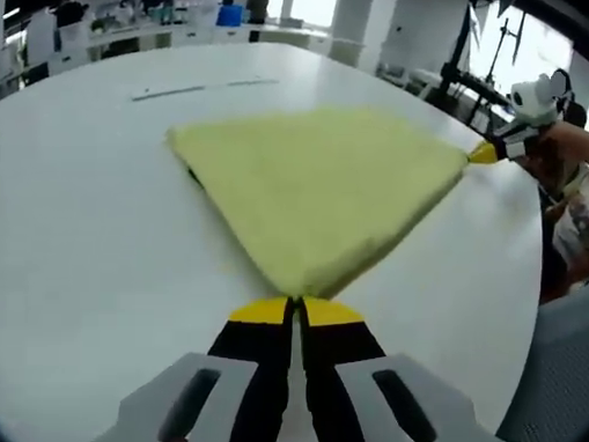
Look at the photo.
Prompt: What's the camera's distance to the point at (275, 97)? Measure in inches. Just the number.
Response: 14.4

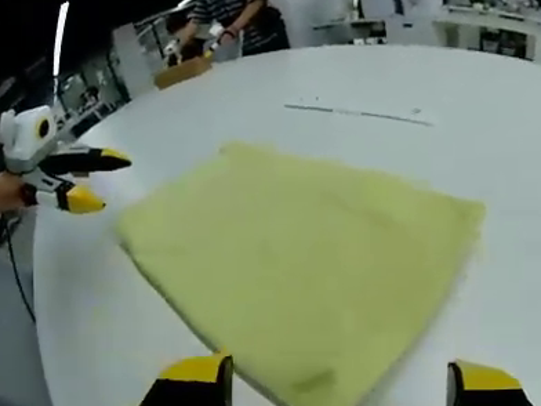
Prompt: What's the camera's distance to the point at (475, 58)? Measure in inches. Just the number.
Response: 23.1

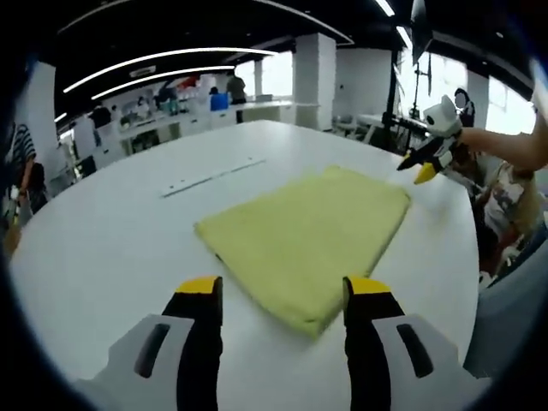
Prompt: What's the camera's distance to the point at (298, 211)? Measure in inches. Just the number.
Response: 11.6

